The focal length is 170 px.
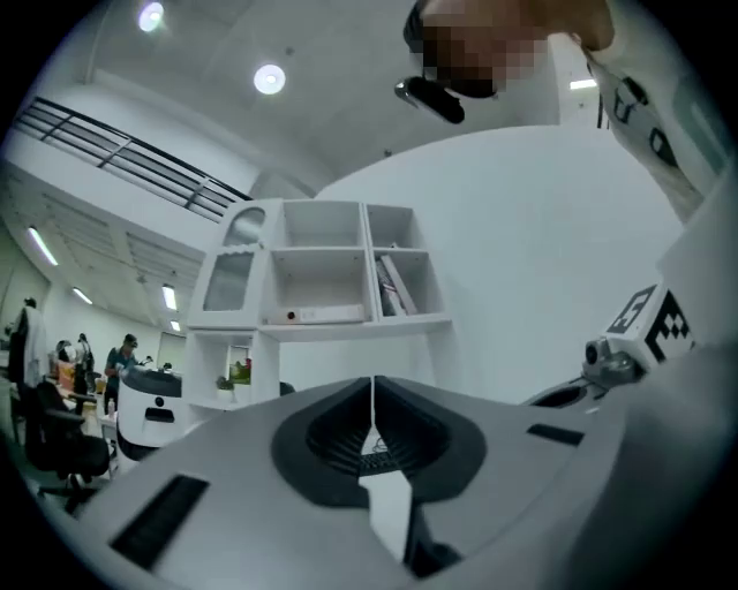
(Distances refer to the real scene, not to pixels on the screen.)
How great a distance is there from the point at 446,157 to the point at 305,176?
3673 mm

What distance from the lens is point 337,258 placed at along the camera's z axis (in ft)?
2.45

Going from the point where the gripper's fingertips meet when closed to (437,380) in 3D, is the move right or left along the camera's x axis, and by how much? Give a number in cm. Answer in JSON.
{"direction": "right", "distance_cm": 29.7}

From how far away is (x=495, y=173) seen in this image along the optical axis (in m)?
0.80

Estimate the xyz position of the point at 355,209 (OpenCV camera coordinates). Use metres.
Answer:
(-0.082, -0.459, 0.875)

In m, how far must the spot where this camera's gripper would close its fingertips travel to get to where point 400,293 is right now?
0.56

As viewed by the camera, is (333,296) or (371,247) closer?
(371,247)

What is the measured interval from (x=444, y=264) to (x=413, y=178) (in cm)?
91.4

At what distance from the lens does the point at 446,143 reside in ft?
3.88

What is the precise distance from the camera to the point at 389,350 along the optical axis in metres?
1.04

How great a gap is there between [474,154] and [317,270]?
1.35 meters

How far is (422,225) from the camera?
2.771 feet

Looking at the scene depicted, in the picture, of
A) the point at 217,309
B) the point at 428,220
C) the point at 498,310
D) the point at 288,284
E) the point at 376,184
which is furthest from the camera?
the point at 376,184

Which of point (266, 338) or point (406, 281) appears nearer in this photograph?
point (266, 338)

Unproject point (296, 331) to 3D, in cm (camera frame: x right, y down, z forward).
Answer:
(-25.1, 12.5, 55.5)

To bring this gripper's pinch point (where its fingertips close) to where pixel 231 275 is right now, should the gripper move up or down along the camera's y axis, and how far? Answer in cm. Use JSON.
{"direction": "up", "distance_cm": 12.5}

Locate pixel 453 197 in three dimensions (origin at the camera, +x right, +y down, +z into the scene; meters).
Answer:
(0.530, -0.624, 0.972)

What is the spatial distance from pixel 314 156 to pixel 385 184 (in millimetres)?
3758

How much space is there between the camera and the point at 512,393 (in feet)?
1.67

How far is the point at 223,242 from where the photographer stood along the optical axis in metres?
0.61

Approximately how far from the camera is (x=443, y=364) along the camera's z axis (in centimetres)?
68.4

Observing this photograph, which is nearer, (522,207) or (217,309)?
(217,309)

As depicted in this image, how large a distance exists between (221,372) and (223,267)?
0.42m

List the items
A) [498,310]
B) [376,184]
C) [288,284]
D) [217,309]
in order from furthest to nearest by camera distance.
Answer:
[376,184] > [288,284] > [498,310] > [217,309]

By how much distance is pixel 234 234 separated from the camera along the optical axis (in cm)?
63.8

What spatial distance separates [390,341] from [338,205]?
840mm

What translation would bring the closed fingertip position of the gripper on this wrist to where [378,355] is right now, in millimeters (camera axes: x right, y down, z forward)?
(41, 336, 962)
